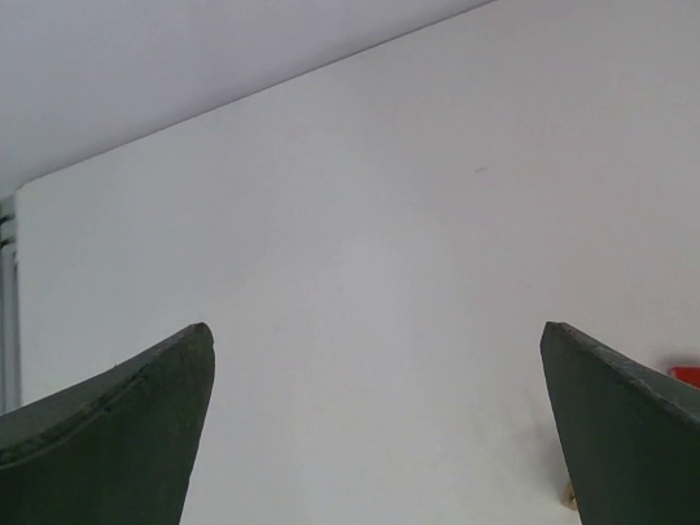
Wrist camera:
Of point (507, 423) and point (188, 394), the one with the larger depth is point (507, 423).
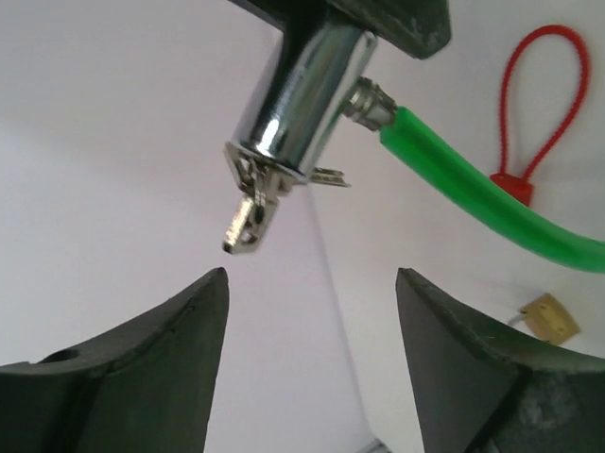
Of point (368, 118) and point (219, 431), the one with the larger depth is point (219, 431).
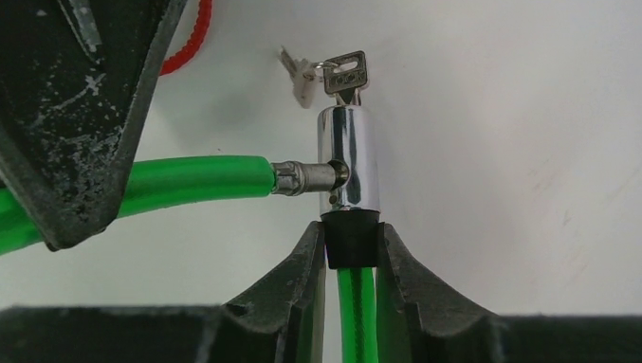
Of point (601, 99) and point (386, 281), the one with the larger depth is point (601, 99).
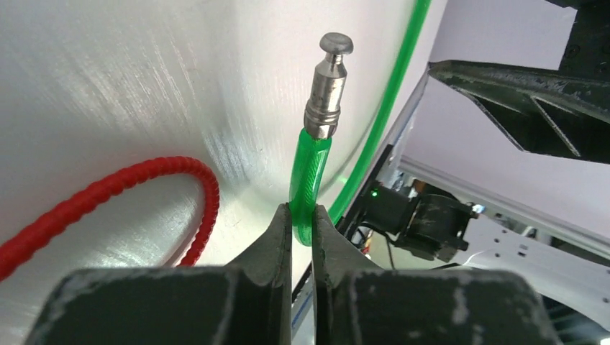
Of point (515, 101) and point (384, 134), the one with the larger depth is point (384, 134).
